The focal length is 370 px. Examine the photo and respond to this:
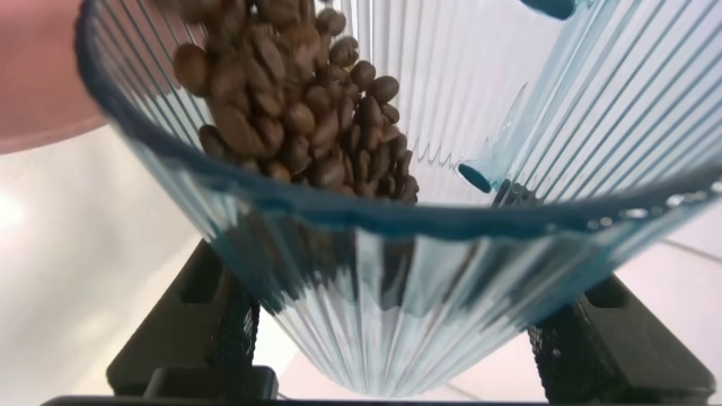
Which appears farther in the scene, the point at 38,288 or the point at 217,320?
the point at 38,288

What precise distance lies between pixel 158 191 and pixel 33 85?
134mm

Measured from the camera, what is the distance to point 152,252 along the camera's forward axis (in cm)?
22.4

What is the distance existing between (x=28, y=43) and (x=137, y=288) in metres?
0.169

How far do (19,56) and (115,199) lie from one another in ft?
0.361

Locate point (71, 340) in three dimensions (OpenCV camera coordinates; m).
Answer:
(-0.152, 0.070, 0.192)

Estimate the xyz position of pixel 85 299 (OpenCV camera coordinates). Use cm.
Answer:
(-14.3, 4.8, 19.0)

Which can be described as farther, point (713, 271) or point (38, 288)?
point (713, 271)

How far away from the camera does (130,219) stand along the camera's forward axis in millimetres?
197

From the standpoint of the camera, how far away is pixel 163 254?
0.233 m

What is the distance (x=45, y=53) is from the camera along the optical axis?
9.0 cm

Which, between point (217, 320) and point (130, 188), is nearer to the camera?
point (217, 320)

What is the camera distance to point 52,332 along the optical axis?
0.179 meters

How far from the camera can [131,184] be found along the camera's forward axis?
0.621 ft

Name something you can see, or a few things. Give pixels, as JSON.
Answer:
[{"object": "tilted cup", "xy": [451, 226]}]

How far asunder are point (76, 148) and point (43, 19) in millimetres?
75

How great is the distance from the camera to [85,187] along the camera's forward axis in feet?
0.544

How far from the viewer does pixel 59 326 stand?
0.596 ft
